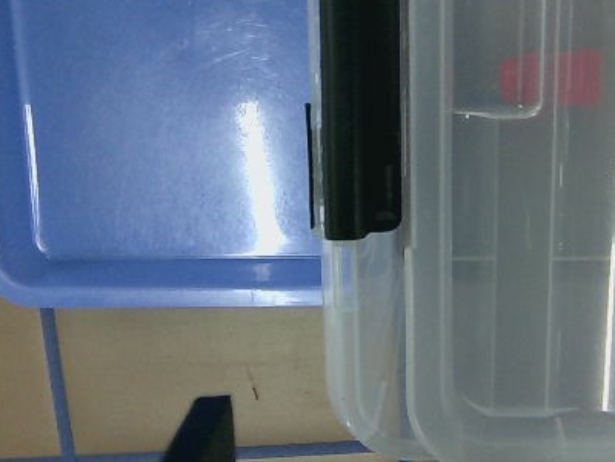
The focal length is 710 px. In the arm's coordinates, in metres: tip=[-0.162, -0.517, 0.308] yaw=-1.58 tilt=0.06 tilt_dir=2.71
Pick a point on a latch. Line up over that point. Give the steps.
Latch: at (359, 3)
Going straight down, the gripper lands at: (431, 158)
Offset right in the picture ≈ -0.031 m
Offset up in the picture ≈ 0.093 m
Picture right, in the arm's axes = (cos(yaw), sin(yaw)) = (cos(-1.58), sin(-1.58)) = (-0.009, -1.000)
Picture up, in the arm's axes = (-sin(yaw), cos(yaw)) = (1.000, -0.009)
Move = offset right * picture right + offset up * picture up = -0.031 * (-0.009, -1.000) + 0.093 * (1.000, -0.009) = (0.093, 0.030) m
New position = tip + move = (-0.162, -0.517) + (0.093, 0.030) = (-0.069, -0.487) m
Distance to move = sqrt(0.093^2 + 0.030^2) = 0.098 m
Lined up already (within 0.02 m)? 0.098 >= 0.02, so no
